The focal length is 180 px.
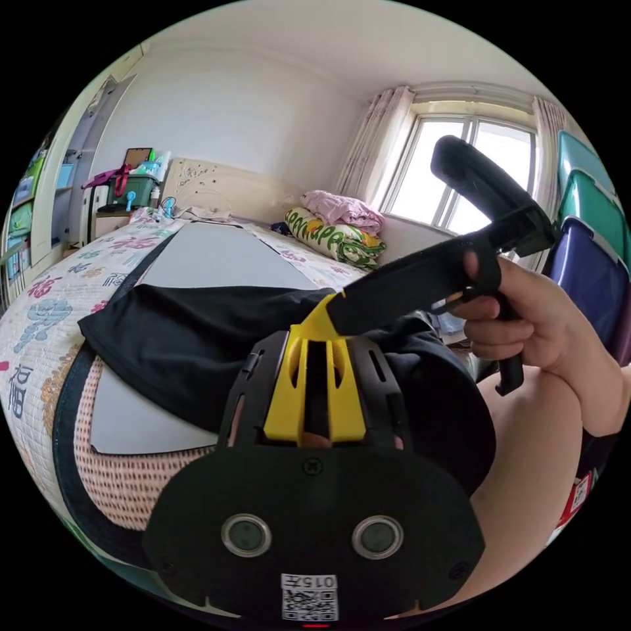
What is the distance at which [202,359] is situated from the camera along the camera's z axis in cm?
18.9

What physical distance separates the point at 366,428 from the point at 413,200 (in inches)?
89.87

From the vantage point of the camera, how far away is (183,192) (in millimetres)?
1371

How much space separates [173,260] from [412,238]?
1652mm

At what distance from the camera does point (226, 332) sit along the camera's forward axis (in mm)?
238

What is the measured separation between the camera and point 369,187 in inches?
64.02

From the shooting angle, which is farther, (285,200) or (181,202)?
(285,200)

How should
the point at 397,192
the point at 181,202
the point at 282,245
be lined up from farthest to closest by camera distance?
the point at 397,192, the point at 181,202, the point at 282,245

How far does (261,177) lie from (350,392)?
2513 mm

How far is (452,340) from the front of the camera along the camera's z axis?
1.642 feet

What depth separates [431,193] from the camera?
140.2 centimetres

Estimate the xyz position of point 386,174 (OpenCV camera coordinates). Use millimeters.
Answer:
(766, -1643, 1589)

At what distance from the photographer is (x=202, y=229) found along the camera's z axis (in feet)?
2.947

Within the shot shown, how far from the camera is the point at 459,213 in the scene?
4.008 feet

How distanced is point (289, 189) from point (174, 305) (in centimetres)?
240.4

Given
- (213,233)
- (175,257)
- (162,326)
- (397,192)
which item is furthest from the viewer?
(397,192)

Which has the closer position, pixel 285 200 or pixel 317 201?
pixel 317 201

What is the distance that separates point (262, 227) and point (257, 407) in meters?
2.180

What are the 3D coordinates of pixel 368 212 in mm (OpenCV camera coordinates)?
(435, -946, 1410)

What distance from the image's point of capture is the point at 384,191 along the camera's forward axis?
1.707 metres

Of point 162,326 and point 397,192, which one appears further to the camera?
point 397,192

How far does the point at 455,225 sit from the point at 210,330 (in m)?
1.969

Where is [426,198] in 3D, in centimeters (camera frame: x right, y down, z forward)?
(112.3, -128.0, 146.6)
